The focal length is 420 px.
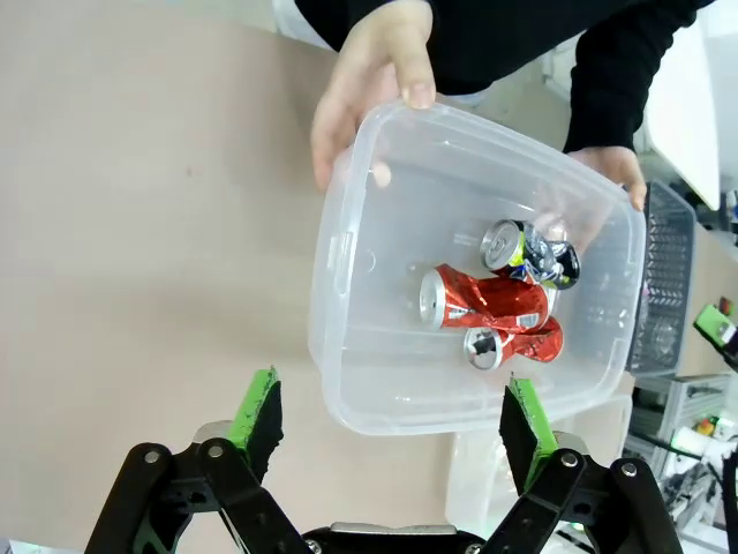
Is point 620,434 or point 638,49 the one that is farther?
point 620,434

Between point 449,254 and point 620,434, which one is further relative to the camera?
point 620,434

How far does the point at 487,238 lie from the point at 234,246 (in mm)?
242

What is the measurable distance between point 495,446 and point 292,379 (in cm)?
24.5

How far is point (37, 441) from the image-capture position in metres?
0.308

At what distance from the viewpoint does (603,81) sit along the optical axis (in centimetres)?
39.5

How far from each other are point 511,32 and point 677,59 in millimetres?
963

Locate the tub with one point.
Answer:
[330, 264]

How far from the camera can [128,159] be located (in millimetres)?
341

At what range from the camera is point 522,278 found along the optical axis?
352 millimetres

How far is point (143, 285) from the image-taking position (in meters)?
0.357

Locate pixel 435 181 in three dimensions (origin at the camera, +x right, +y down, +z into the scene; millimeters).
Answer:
(56, -85, 342)

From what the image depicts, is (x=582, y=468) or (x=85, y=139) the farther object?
(x=85, y=139)

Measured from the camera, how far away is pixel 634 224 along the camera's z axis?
1.199ft

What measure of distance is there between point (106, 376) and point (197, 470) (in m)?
0.332

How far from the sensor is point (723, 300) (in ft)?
5.133

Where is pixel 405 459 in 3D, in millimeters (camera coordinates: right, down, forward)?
(46, 225, 500)

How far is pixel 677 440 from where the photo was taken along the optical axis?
1.359 metres
